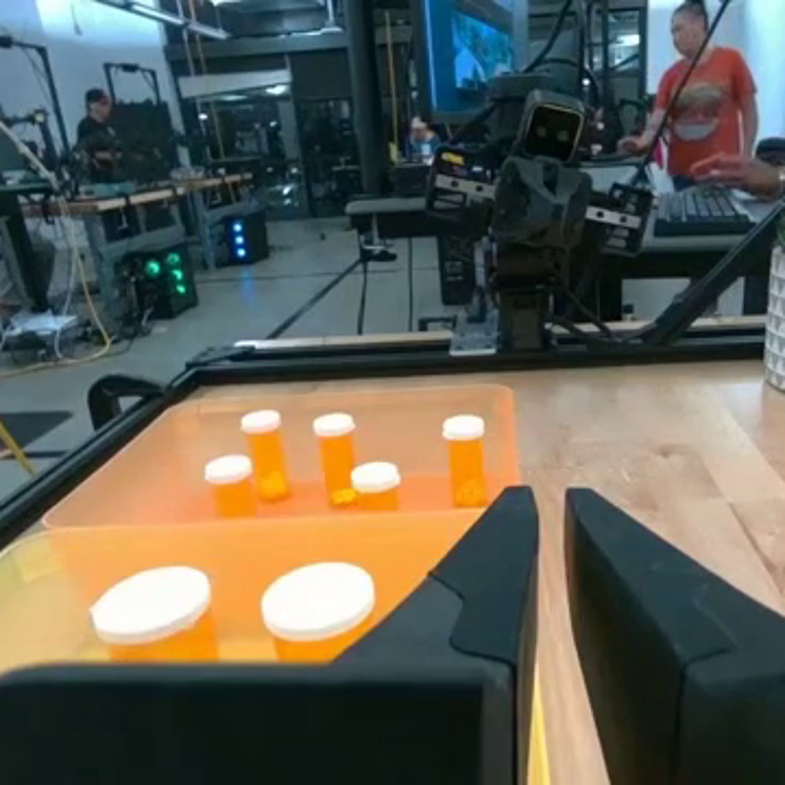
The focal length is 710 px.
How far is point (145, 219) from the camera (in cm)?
459.8
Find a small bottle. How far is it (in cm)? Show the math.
Location: (260, 424)
Edges: (259, 410), (271, 499)
Apparent size = √((271 - 259)² + (499 - 410)²) = 90 px
True size ≈ 6.6 cm
Depth = focal length × true size / apparent size = 710 × 6.6 / 90 = 52.1 cm
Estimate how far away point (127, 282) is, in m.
4.229
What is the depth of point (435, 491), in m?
0.507
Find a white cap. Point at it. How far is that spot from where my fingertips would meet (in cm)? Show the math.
Where the fingertips would meet: at (553, 522), depth ≈ 11.0 cm
White cap: at (319, 600), depth ≈ 28.1 cm
Ahead = object depth - fingertip depth = 28.1 - 11.0 = 17.1 cm
Right of the fingertips ≈ -7.7 cm
Down from the fingertips ≈ 6.1 cm
Straight-line distance = √(ahead² + right² + down²) = √(17.1² + (-7.7)² + 6.1²) = 19.7 cm
